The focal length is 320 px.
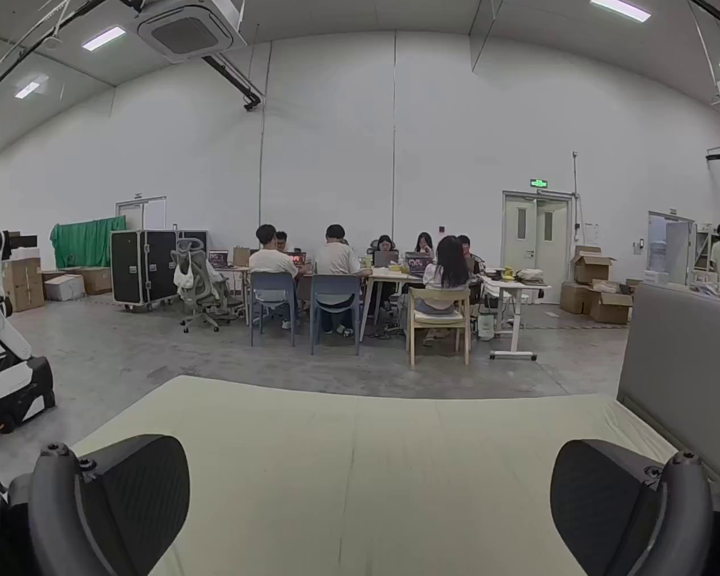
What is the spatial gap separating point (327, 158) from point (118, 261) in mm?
4093

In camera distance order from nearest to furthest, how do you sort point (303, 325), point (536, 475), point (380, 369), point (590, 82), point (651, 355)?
point (536, 475) < point (651, 355) < point (380, 369) < point (303, 325) < point (590, 82)

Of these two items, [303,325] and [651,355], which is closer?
[651,355]

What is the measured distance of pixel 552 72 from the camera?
4932 millimetres

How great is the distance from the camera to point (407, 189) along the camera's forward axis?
569.2cm

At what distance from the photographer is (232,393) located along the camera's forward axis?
124.1 centimetres

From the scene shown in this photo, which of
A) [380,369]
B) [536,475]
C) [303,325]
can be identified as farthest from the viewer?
[303,325]

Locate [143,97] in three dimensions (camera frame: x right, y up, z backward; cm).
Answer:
(-541.4, 467.2, -594.0)

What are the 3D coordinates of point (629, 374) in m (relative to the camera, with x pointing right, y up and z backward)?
(1.121, -0.367, -1.015)

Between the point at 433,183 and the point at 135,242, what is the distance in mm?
5134

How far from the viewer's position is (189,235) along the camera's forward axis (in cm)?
575.3

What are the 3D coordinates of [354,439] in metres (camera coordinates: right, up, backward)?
(-0.022, -0.486, -0.967)

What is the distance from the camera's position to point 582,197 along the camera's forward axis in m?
5.30

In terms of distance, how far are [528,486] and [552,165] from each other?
636.7cm

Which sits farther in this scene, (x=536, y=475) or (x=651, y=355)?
(x=651, y=355)

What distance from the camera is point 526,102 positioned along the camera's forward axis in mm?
5141

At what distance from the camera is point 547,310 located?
207.30 inches

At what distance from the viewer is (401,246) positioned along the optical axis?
5.87 meters

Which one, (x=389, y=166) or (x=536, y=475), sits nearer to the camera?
(x=536, y=475)

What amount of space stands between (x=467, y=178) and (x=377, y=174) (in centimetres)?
167.1

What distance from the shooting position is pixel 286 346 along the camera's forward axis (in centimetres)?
336.9

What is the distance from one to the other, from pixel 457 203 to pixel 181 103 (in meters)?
6.43

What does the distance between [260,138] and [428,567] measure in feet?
22.19
